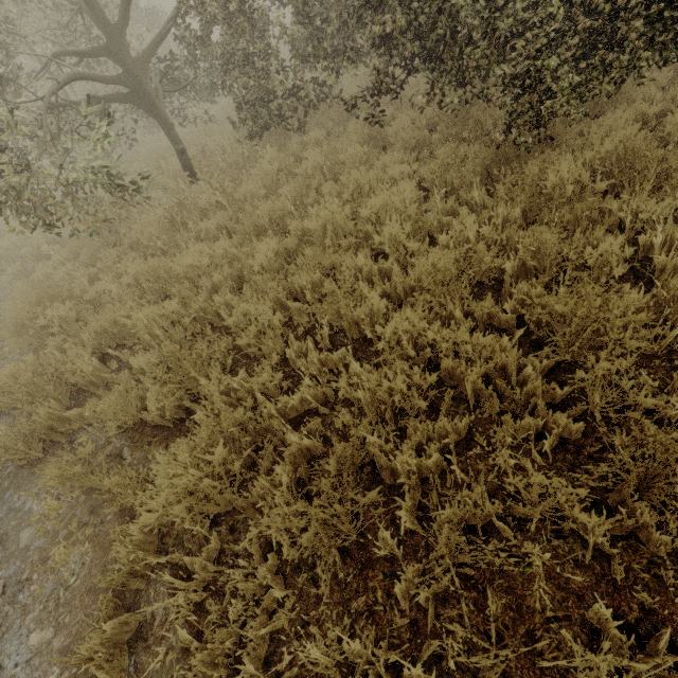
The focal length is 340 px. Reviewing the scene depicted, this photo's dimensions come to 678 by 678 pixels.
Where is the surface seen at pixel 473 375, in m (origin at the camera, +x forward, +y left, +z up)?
(2.54, -1.01, -0.27)

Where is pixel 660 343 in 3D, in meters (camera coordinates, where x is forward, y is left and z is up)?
(2.52, -2.39, -0.04)

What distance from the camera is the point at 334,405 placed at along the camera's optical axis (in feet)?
9.82

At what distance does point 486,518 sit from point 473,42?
5.85 m

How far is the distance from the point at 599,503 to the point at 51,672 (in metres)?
3.78

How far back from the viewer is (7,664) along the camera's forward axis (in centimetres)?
242

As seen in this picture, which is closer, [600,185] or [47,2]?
[600,185]

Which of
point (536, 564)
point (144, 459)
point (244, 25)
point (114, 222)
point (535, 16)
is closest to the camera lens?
point (536, 564)

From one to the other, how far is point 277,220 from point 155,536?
14.5 feet

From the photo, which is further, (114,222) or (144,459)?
(114,222)

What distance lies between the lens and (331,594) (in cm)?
216

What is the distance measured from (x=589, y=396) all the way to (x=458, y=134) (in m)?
4.87

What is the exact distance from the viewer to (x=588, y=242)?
3.22 meters

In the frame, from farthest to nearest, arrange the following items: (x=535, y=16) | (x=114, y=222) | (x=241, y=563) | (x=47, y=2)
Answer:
(x=47, y=2)
(x=114, y=222)
(x=535, y=16)
(x=241, y=563)

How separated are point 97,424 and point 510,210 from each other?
5.15 meters

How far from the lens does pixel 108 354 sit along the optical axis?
477cm

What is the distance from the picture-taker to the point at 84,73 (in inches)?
237

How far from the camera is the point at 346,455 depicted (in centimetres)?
242

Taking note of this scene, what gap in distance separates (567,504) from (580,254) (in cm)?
237

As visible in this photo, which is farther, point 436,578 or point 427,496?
point 427,496

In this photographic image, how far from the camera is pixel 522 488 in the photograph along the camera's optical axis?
2.20 m

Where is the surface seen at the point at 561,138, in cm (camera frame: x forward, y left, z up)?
(448, -295, 265)

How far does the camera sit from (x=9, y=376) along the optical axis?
4.07 metres
